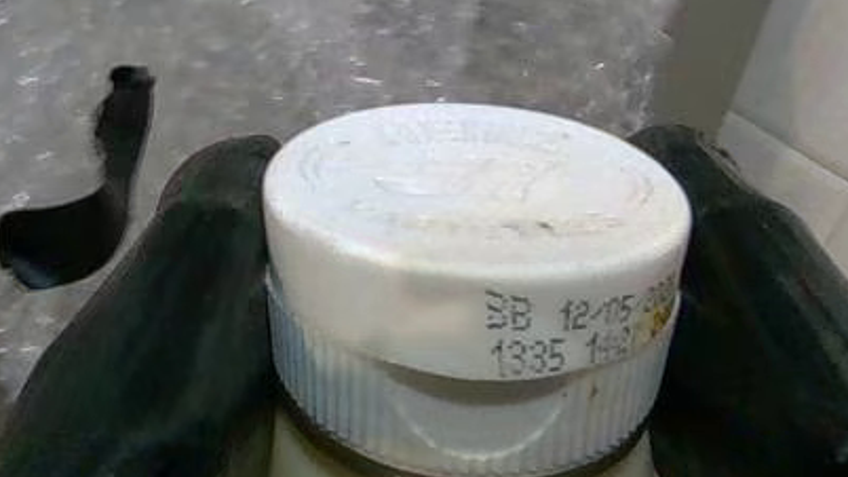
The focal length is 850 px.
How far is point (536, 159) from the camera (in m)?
0.08
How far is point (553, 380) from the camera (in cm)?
6.1
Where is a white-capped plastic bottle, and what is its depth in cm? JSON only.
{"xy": [475, 258], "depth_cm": 5.9}
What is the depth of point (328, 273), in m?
0.06
